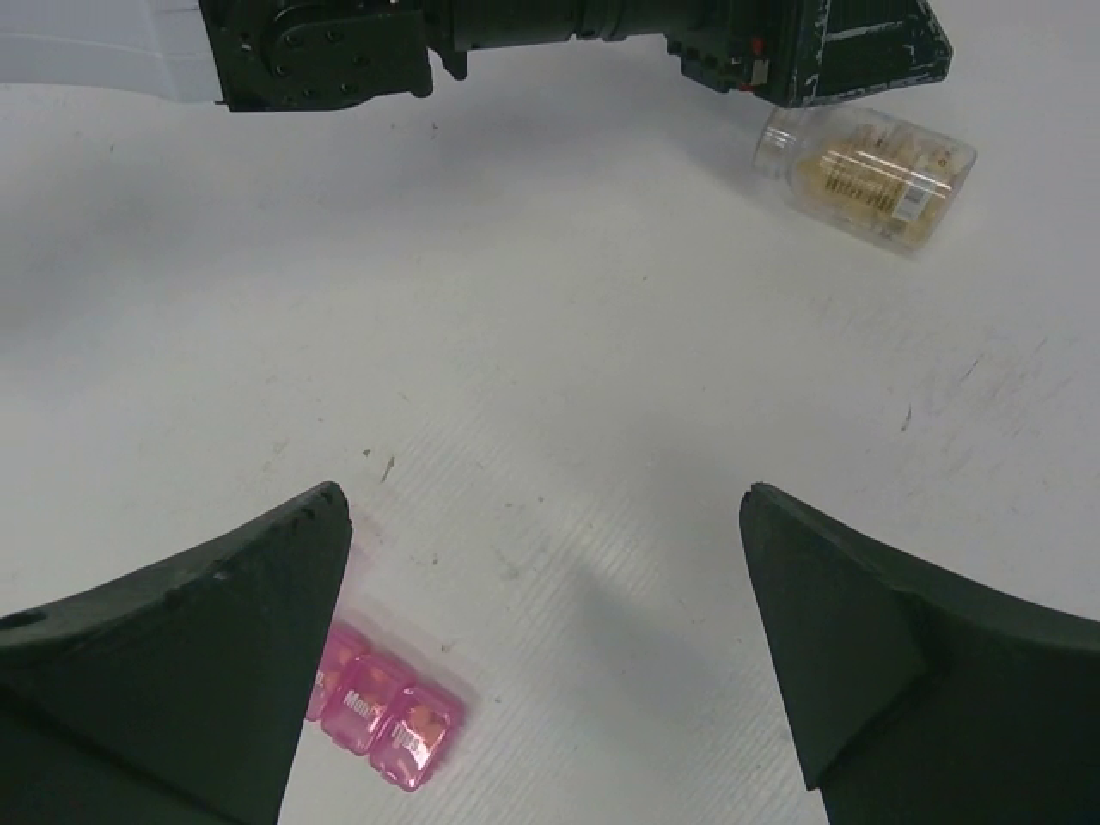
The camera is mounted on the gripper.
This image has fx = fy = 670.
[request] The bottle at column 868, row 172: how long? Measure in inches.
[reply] Roughly 3.9 inches.
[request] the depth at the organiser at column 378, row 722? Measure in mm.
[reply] Roughly 306 millimetres.
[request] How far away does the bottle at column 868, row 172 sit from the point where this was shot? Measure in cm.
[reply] Roughly 32.3 centimetres.
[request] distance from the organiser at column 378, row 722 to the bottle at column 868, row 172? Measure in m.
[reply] Roughly 0.350 metres.
